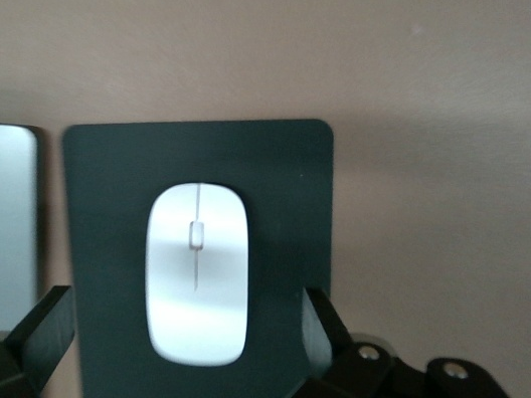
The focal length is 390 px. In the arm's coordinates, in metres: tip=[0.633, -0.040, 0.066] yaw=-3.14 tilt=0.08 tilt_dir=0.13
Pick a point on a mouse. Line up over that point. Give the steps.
Mouse: at (196, 272)
Where the gripper would land: (202, 258)
Error right in the image ≈ -0.004 m
Error up in the image ≈ -0.009 m
Image right, in the arm's axes = (cos(yaw), sin(yaw)) = (cos(-3.14), sin(-3.14)) = (-1.000, -0.002)
Image up, in the arm's axes = (-sin(yaw), cos(yaw)) = (0.002, -1.000)
Move = error right · image right + error up · image up = -0.004 · (-1.000, -0.002) + (-0.009) · (0.002, -1.000) = (0.004, 0.009) m
New position = tip + move = (0.633, -0.040) + (0.004, 0.009) = (0.637, -0.031) m
Distance to move = √(0.004² + 0.009²) = 0.010 m
Lined up before moving (within 0.02 m)? 0.010 < 0.02, so yes
